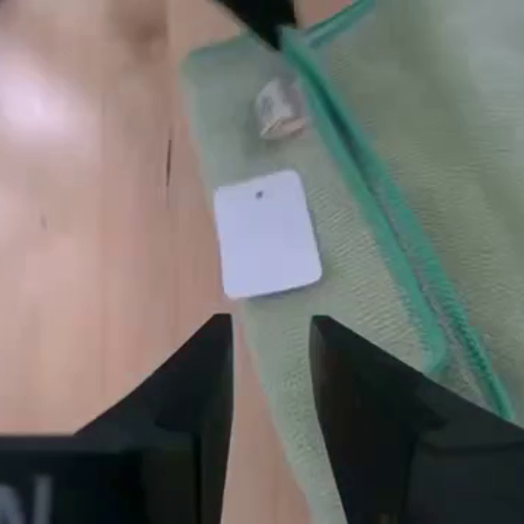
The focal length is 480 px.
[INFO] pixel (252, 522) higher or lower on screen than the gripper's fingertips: Lower.
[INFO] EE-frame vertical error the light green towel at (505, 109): Up by 5 centimeters.
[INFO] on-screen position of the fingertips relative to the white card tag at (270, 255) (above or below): Below.
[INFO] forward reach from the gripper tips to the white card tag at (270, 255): 9 centimeters.
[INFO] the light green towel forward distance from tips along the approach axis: 8 centimeters.
